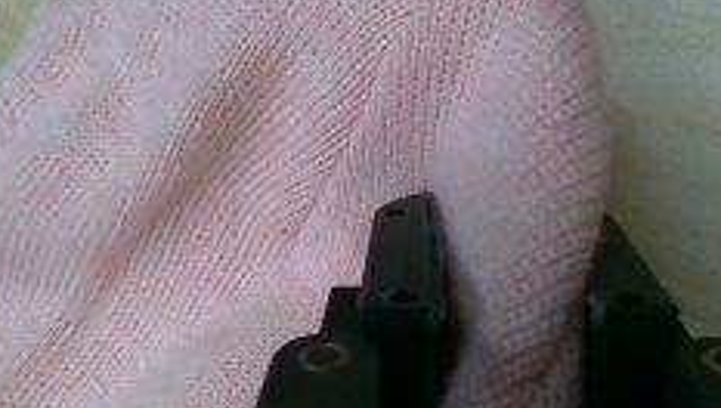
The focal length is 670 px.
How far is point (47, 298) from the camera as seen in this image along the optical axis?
0.482ft

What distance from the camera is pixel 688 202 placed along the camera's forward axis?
0.348 ft

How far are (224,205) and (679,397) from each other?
88mm

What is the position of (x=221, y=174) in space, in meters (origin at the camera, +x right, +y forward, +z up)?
(-0.025, 0.126, 0.005)

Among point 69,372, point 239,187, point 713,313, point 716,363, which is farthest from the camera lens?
point 69,372

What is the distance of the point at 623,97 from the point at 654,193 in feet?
0.058

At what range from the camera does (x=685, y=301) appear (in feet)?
0.344

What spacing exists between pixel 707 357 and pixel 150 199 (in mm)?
99

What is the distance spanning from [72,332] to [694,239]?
4.89 inches

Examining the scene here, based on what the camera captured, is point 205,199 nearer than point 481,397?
No

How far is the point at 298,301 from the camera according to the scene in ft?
0.391

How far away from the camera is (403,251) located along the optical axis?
8.4 centimetres

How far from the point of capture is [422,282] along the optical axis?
77 millimetres

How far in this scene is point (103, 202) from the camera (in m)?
0.132

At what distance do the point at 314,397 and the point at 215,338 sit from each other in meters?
0.068

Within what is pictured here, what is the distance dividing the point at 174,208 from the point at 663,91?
0.091 m

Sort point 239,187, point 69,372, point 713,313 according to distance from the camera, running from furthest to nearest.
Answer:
point 69,372
point 239,187
point 713,313

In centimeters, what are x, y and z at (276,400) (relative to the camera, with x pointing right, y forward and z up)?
(-0.8, 6.4, -1.9)

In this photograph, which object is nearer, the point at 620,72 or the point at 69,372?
the point at 620,72

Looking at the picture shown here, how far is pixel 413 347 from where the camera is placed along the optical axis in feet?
0.244

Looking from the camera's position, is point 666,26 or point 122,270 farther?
point 122,270

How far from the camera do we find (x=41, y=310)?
5.86 inches

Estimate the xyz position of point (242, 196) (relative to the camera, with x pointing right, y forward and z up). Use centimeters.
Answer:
(-2.1, 12.6, 0.1)
